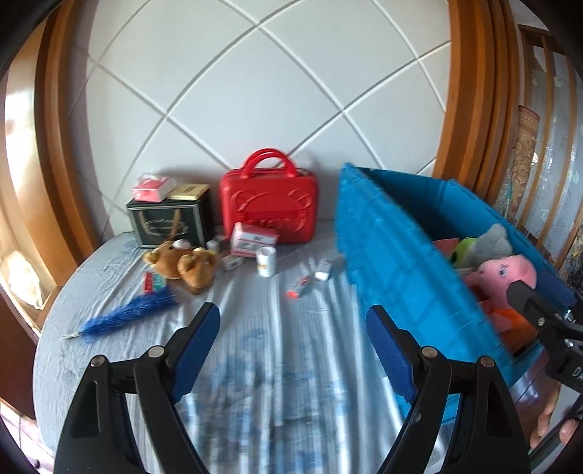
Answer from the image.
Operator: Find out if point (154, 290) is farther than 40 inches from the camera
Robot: no
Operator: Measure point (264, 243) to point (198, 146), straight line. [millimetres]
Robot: 395 millimetres
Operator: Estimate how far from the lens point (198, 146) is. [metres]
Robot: 0.643 metres
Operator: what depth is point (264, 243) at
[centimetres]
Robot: 62.1 centimetres
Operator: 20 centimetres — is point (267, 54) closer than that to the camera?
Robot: no
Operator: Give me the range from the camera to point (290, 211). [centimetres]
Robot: 64.3 centimetres
